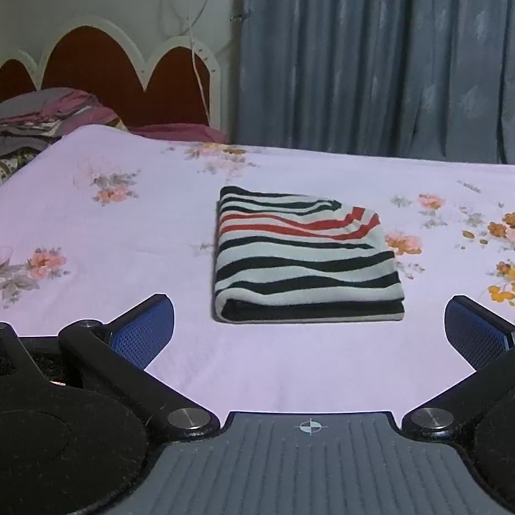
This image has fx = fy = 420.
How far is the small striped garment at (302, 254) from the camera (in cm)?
51.3
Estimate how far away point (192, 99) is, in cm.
189.6
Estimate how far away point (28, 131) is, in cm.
127.7
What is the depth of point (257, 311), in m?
0.440
